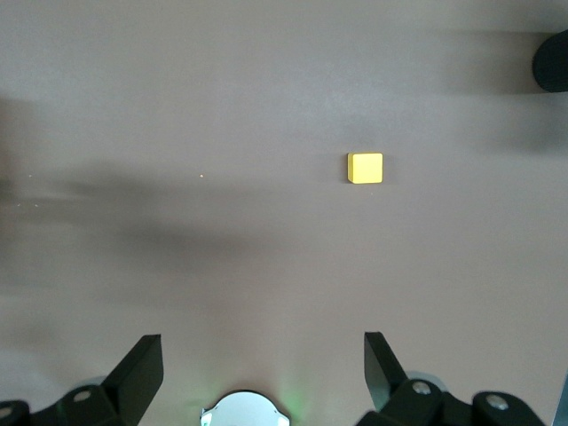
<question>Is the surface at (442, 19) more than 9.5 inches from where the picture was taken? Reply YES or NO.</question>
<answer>YES</answer>
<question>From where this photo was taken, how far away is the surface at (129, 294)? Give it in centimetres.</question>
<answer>67.7</answer>
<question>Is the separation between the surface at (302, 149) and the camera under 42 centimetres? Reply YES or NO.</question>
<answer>NO</answer>
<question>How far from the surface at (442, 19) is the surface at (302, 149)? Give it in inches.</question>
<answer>12.4</answer>
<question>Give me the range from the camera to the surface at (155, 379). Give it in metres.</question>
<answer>0.141</answer>
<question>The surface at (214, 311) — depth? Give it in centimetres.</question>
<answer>68.5</answer>
